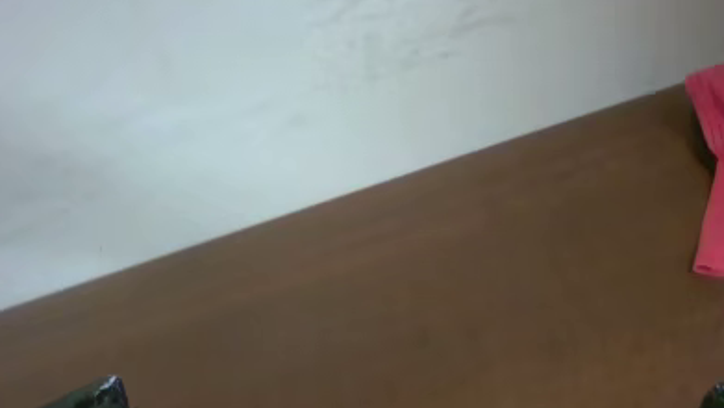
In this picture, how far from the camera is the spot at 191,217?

Approx. 68.6 cm

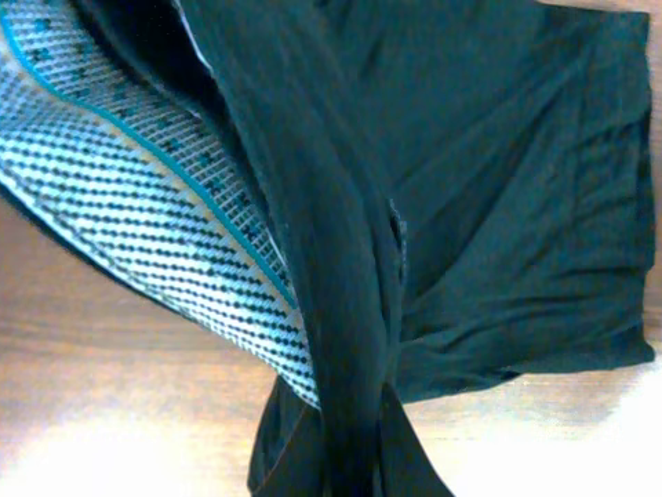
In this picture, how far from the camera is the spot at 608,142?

Approx. 35.3 cm

